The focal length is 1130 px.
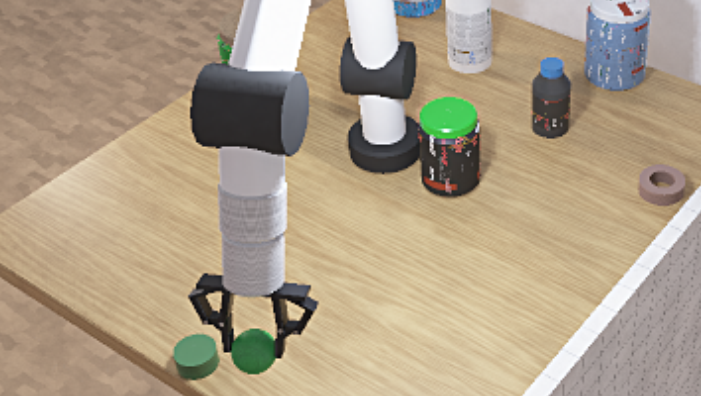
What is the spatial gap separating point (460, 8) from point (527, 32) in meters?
0.18

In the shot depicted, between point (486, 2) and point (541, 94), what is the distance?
18.2cm

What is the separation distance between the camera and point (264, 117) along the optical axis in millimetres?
959

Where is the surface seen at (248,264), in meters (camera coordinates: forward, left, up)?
(1.035, 0.089, -0.058)

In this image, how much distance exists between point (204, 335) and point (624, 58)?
68.2cm

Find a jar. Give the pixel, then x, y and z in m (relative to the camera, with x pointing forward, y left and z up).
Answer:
(616, 38), at (1.509, -0.361, 0.217)

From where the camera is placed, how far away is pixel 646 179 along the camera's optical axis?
4.582 feet

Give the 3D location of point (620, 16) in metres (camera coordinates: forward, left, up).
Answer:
(1.489, -0.362, 0.244)

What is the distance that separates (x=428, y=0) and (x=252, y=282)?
2.684ft

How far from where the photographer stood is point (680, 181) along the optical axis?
1388mm

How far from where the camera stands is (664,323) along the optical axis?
1273 millimetres

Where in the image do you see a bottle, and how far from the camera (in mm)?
(551,99), 1463 mm

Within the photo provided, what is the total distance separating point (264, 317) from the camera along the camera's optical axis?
1.31m

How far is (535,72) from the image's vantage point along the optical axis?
162.3 centimetres

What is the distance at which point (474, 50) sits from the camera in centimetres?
160.8

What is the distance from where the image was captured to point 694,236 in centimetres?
123.9
